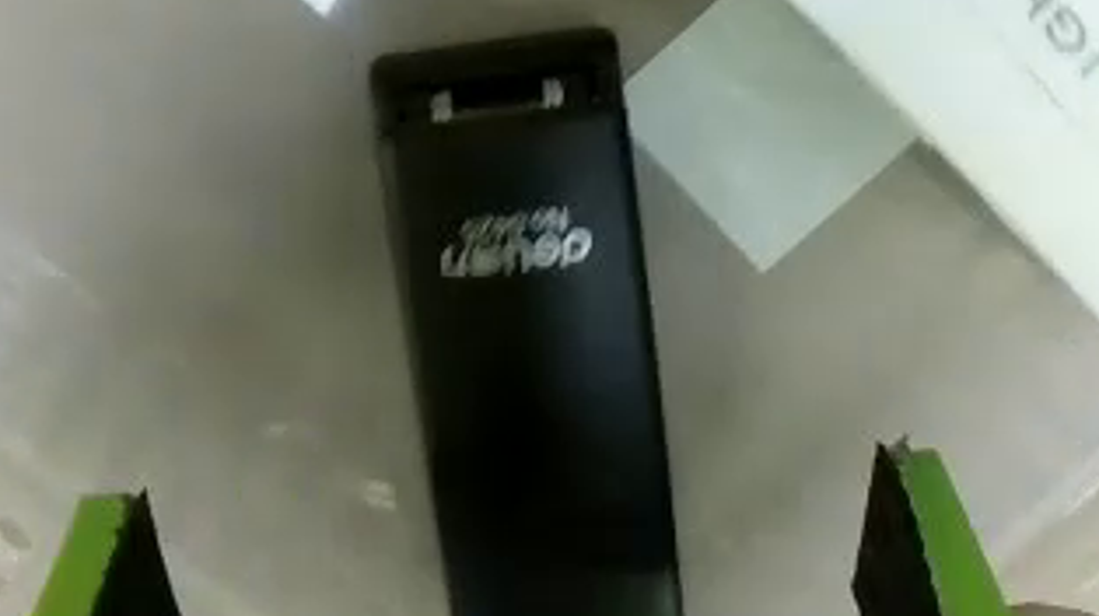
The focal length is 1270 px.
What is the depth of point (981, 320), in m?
0.18
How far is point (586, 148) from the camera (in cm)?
14.6
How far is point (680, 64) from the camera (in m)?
0.17
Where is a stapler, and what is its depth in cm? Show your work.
Position in the image: (547, 498)
Endpoints: (432, 494), (665, 466)
Size in pixels = sqrt((665 - 432)^2 + (494 - 466)^2) = 235 px
Actual size: about 3.0 cm
Distance from the camera = focal length * actual size / size in pixels = 1270 * 3.0 / 235 = 16.2 cm
